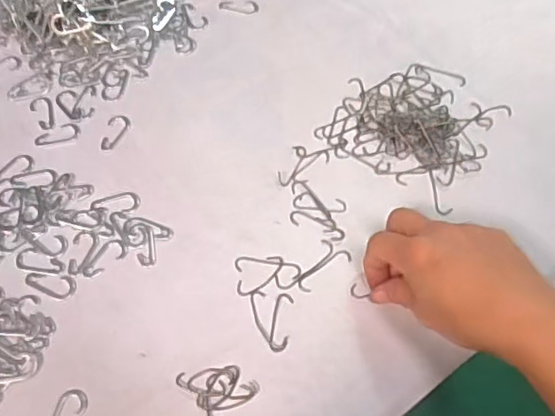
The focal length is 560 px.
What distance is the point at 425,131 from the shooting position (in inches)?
18.65

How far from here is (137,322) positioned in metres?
0.38

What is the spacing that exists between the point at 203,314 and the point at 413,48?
0.996 ft

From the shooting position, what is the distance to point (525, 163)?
1.555 feet

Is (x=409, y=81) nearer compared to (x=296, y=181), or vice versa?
(x=296, y=181)

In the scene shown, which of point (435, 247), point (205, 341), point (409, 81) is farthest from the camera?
point (409, 81)

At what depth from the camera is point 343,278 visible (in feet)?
1.34

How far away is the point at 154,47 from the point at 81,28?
65 mm

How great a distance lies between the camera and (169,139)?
0.46 meters

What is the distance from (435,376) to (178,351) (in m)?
0.17

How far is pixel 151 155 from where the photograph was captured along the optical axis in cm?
44.7

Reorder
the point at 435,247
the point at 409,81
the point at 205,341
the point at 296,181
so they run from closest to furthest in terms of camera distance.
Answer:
1. the point at 435,247
2. the point at 205,341
3. the point at 296,181
4. the point at 409,81

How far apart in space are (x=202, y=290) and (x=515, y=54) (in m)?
0.35

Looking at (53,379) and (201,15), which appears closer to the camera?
(53,379)

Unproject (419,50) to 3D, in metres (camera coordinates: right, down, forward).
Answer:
(0.123, -0.139, 0.518)

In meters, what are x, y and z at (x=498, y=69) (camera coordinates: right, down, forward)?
(0.189, -0.120, 0.516)

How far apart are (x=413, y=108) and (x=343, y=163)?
0.08 meters

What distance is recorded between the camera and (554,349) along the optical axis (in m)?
0.29

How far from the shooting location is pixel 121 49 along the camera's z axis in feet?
1.62

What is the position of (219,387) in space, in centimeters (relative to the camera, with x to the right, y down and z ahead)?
(-3.8, 11.7, 36.4)

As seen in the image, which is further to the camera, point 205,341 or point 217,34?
point 217,34

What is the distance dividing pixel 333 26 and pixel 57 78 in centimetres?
25.3

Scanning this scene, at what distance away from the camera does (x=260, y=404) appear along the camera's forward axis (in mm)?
360
